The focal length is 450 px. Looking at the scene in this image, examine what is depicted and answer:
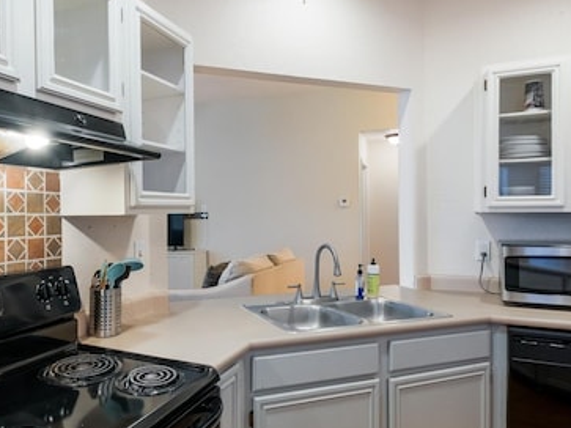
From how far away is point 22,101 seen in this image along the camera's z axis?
103 centimetres

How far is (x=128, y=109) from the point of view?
4.74 ft

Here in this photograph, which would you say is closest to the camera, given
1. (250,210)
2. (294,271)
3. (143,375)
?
(143,375)

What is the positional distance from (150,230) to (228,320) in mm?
549

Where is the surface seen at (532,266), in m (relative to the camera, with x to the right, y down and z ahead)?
(1.17, 0.26, 2.30)

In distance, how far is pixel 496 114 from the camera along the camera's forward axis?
2.45 meters

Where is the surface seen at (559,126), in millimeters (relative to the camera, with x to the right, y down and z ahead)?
(1327, -427, 2389)

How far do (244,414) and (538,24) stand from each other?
8.57 feet

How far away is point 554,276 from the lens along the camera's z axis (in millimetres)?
2275

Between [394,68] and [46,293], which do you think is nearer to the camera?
[46,293]

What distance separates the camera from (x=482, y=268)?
9.07 feet

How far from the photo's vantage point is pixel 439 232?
9.41ft

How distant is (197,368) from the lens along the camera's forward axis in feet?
4.24

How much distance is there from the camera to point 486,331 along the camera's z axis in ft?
6.91

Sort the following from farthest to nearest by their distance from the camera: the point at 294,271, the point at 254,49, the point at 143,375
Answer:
1. the point at 294,271
2. the point at 254,49
3. the point at 143,375

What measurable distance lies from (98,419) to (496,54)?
2.82m

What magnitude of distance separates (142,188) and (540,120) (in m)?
2.10

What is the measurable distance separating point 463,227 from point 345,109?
296 centimetres

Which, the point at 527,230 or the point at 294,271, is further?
the point at 294,271

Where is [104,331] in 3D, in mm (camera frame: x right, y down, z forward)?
(-677, 437, 1584)

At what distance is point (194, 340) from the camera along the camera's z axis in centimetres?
160

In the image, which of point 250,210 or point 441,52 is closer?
point 441,52

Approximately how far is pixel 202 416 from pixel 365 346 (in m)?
0.83
